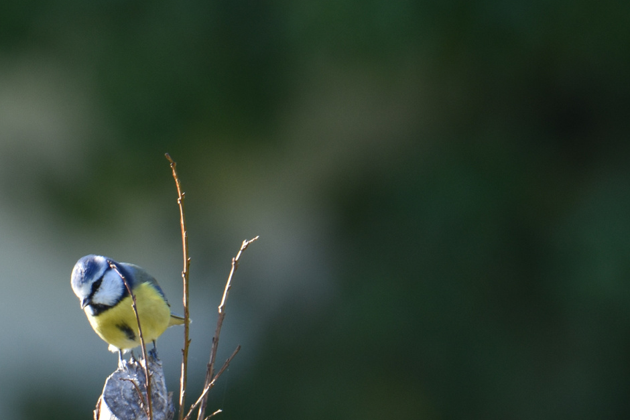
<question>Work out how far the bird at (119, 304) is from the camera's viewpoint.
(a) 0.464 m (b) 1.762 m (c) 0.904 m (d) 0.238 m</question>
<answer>c</answer>
